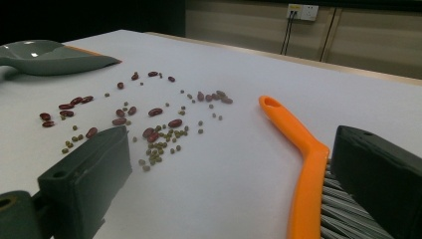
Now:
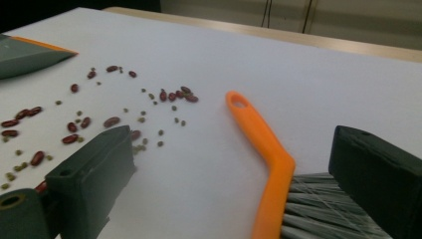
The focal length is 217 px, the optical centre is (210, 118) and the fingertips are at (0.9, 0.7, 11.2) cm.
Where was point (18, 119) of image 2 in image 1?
[73, 104]
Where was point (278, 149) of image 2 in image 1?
[312, 141]
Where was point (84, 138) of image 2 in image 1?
[131, 122]
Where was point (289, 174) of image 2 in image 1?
[323, 161]
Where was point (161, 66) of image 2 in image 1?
[197, 75]
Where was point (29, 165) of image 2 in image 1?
[84, 137]
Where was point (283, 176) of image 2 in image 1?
[318, 163]
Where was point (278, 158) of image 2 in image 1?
[313, 148]
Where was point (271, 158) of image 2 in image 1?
[305, 147]
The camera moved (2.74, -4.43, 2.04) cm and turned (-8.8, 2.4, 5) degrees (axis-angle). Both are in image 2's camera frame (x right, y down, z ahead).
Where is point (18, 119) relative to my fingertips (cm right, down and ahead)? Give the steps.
Same point in image 1: (73, 104)
Lens distortion: small
With the camera's turn undone = (73, 104) rotated by (8.8, -2.4, -5) degrees = (55, 82)
Parallax in x = 55 - 18 = 37 px
Pixels from centre = 55 - 210 = -155 px
Depth = (focal length * move right - pixels from centre * move ahead) / parallax = (217 * 2.74 - (-155) * 2.04) / 37 = (594.58 - (-316.2)) / 37 = 910.78 / 37 = 24.6 cm
Right of the camera: about -22.0 cm
Down from the camera: about 0.1 cm
Offset = (right, down, depth) - fingertips = (-22.0, 0.1, 24.6) - (0.9, 0.7, 11.2) = (-22.9, -0.6, 13.4) cm
Between the fingers? no
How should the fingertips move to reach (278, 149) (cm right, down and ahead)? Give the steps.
Same point in image 1: (312, 141)
Lens distortion: small
With the camera's turn undone = (312, 141) rotated by (8.8, -2.4, -5) degrees = (301, 99)
Parallax in y = 99 - 149 = -50 px
Pixels from centre = 99 - 118 = -19 px
Depth = (focal length * move down - pixels from centre * move ahead) / parallax = (217 * (-4.43) - (-19) * 2.04) / (-50) = (-961.31 - (-38.76)) / (-50) = -922.55 / (-50) = 18.5 cm
Right of the camera = (x - centre x) * depth / focal length = (278 - 210) * 18.5 / 217 = 5.8 cm
Down from the camera = (y - centre y) * depth / focal length = (149 - 118) * 18.5 / 217 = 2.6 cm
Offset = (right, down, depth) - fingertips = (5.8, 2.6, 18.5) - (0.9, 0.7, 11.2) = (4.9, 1.9, 7.3) cm
Between the fingers? no
